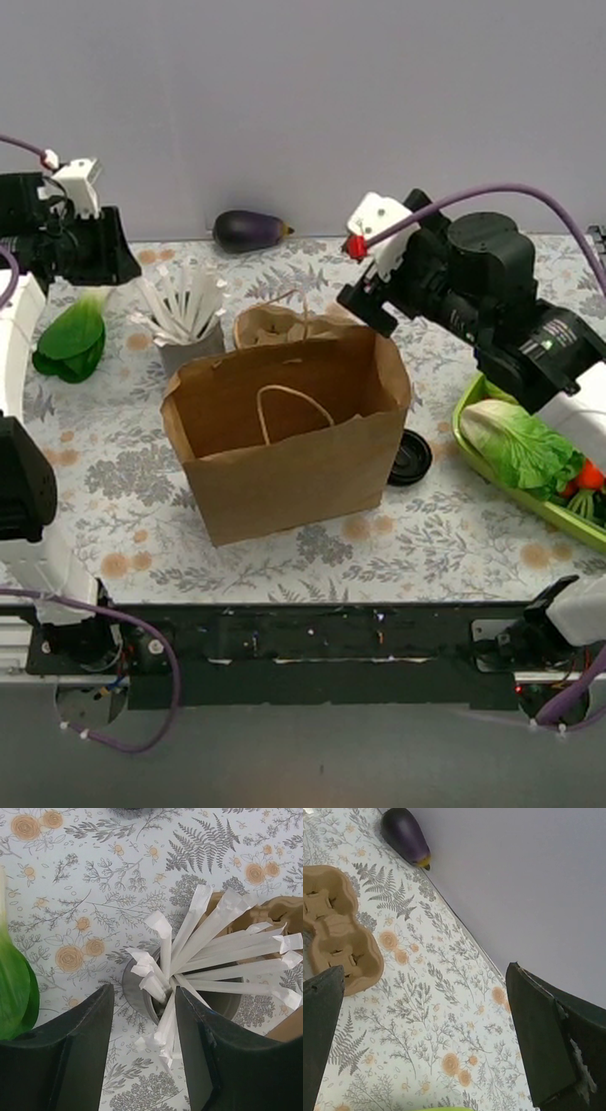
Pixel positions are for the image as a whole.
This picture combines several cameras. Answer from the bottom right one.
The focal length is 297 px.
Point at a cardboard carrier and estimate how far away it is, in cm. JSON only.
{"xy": [334, 927], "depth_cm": 45.2}
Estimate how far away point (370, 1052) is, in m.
0.483
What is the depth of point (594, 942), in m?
0.545
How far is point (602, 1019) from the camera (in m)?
0.081
